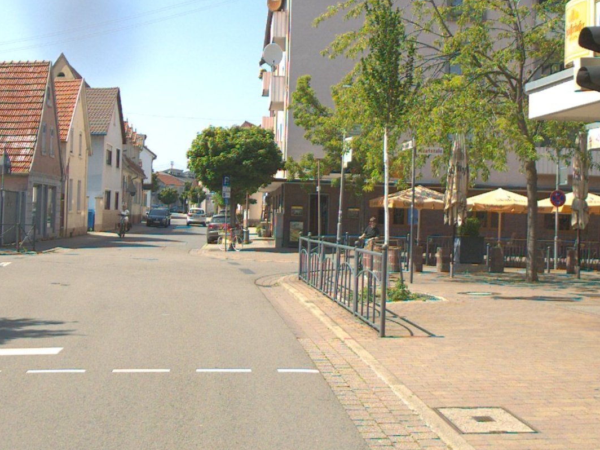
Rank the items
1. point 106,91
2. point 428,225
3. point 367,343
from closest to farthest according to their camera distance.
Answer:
1. point 367,343
2. point 428,225
3. point 106,91

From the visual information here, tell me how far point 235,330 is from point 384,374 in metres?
3.39

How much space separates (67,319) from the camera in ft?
41.4

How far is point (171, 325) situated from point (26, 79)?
30.6 metres

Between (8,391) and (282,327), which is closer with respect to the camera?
(8,391)

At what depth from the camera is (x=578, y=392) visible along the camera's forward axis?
24.4 ft

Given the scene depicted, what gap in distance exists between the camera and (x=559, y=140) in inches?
952

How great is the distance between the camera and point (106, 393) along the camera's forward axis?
718 centimetres

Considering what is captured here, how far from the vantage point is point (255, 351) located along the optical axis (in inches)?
376

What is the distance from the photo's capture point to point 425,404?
7167 millimetres

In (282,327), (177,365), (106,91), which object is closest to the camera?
(177,365)

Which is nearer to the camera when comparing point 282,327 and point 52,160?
point 282,327

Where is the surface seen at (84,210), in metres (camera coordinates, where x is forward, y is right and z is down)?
(49.68, -11.89, -0.75)

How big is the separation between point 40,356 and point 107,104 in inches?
2040

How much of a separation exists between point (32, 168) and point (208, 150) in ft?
23.9

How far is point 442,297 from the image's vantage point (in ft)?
49.6

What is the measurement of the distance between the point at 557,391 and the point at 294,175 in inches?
1117

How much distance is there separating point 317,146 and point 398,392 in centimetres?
3342

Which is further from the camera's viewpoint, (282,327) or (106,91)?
(106,91)

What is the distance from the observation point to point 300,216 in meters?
40.5

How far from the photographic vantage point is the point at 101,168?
185ft

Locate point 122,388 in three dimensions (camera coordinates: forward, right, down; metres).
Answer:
(7.51, -1.47, 1.29)

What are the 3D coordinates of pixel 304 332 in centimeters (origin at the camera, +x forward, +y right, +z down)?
(1126, 6, 126)
